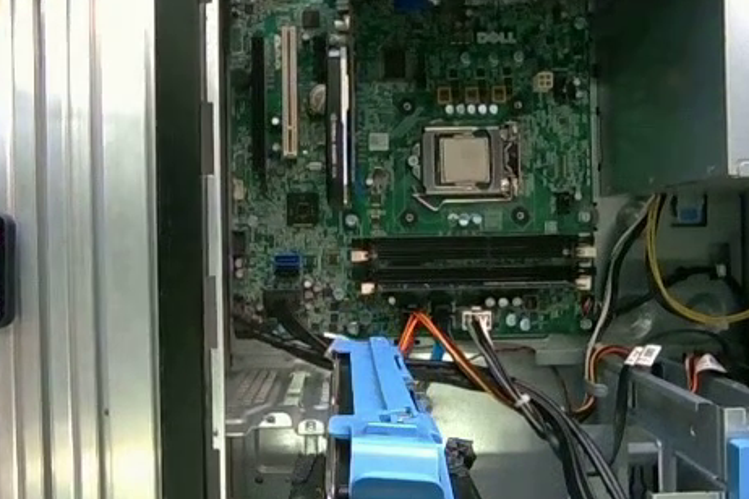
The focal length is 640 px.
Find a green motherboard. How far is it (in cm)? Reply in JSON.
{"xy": [412, 162], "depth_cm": 42.9}
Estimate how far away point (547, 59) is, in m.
0.433
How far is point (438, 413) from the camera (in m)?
0.448
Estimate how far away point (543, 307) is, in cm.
43.2
